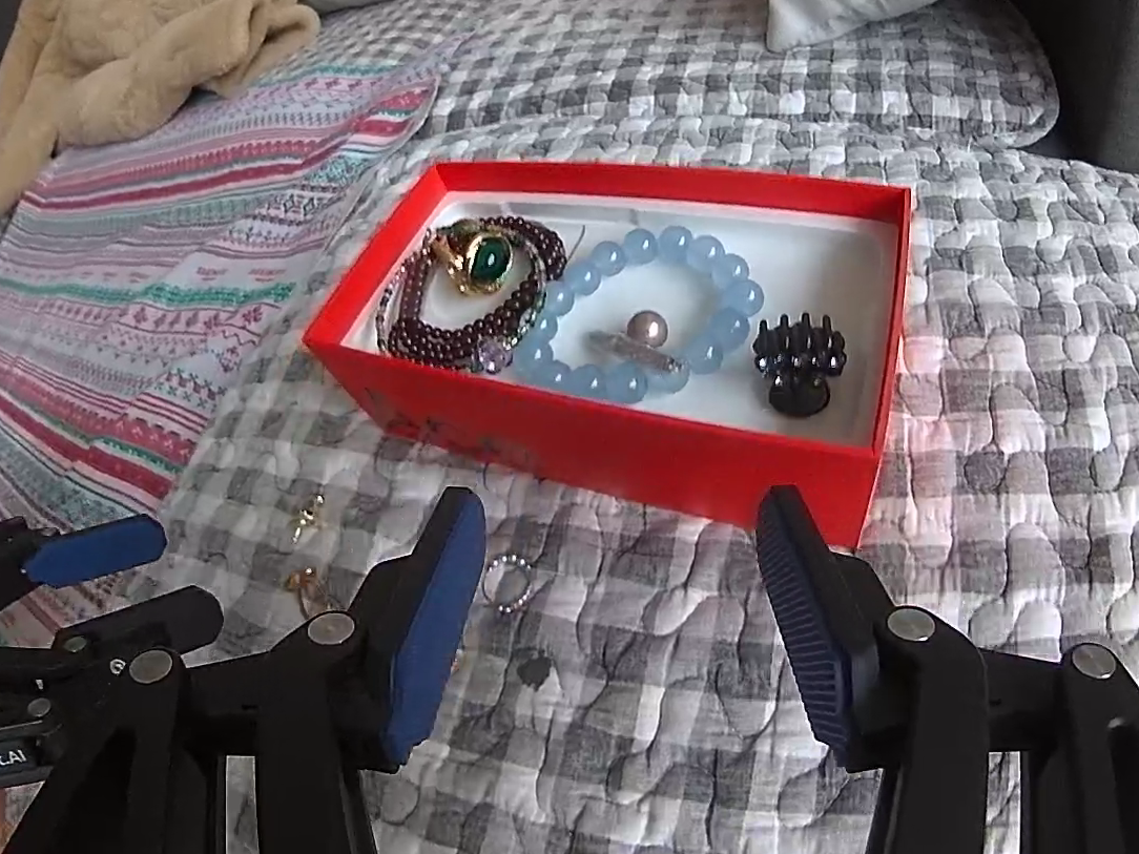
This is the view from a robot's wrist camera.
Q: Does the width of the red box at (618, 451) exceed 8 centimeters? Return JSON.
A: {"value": true}
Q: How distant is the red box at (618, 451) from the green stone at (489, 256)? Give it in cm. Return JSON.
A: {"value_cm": 8.5}
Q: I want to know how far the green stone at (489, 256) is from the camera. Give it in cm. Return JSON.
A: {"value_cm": 21.5}
